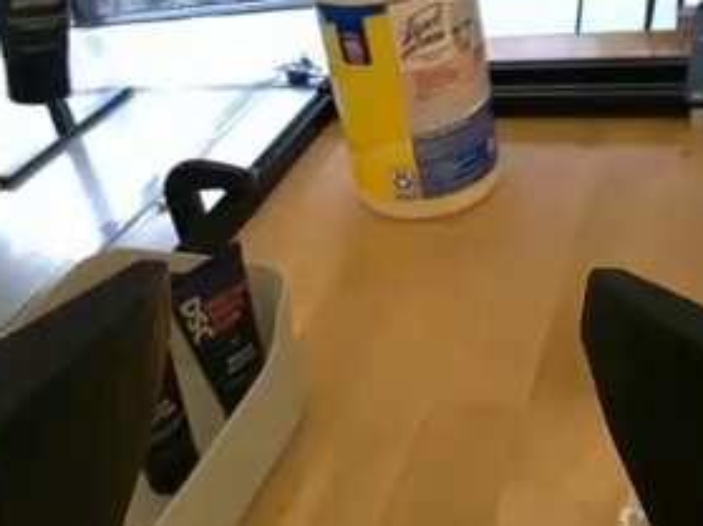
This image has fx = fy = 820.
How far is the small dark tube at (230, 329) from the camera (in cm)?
41.0
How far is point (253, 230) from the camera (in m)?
0.613
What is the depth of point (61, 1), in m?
0.359
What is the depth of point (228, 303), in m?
0.403
